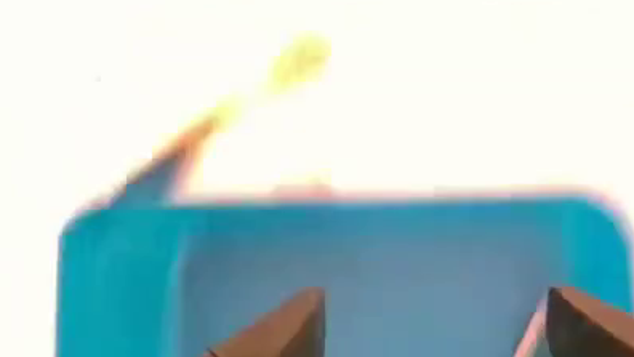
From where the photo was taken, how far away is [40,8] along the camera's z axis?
0.28 metres

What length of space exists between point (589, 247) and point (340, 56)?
0.14 metres

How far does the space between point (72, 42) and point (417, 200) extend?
181mm

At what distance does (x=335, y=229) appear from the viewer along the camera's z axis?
0.22 m

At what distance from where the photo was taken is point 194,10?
26.3 centimetres

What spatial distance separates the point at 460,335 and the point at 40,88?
0.733 ft

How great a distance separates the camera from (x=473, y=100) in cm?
23.0

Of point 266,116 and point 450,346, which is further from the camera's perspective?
point 266,116

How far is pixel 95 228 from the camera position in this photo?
18.8cm

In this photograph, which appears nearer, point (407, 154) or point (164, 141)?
point (407, 154)

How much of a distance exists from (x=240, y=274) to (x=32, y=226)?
3.87 inches

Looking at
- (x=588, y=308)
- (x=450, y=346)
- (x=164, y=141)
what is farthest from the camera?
(x=164, y=141)

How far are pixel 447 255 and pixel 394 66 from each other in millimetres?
90

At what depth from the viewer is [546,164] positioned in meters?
0.22

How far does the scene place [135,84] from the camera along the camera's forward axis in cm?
25.8

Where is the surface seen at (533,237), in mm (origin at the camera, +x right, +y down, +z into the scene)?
(92, 25, 209)

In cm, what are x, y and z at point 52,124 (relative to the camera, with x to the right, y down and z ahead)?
(-12.1, -2.4, 25.9)

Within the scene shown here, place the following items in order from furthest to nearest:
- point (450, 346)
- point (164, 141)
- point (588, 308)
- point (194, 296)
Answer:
1. point (164, 141)
2. point (194, 296)
3. point (450, 346)
4. point (588, 308)

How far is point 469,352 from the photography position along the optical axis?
20.2 centimetres

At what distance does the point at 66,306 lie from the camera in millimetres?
173

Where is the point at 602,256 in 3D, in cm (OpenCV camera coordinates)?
(12.1, 3.3, 20.3)

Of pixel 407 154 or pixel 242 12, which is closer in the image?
pixel 407 154

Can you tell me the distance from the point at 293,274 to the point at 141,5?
0.495ft
